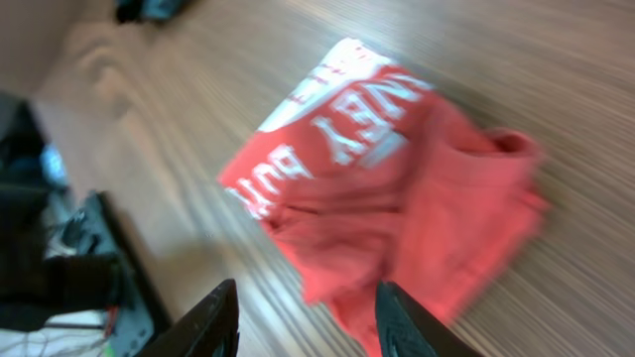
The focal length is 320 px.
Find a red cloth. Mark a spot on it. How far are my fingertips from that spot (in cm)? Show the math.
Where the fingertips would meet: at (313, 295), depth ≈ 9.5 cm
Red cloth: at (420, 218), depth ≈ 21.8 cm
Ahead = object depth − fingertip depth = 21.8 − 9.5 = 12.3 cm
Right of the fingertips ≈ 7.2 cm
Down from the fingertips ≈ -0.7 cm
Distance = √(ahead² + right² + down²) = √(12.3² + 7.2² + (-0.7)²) = 14.3 cm
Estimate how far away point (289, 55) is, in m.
0.346
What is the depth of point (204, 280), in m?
0.341
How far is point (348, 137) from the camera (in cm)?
23.9
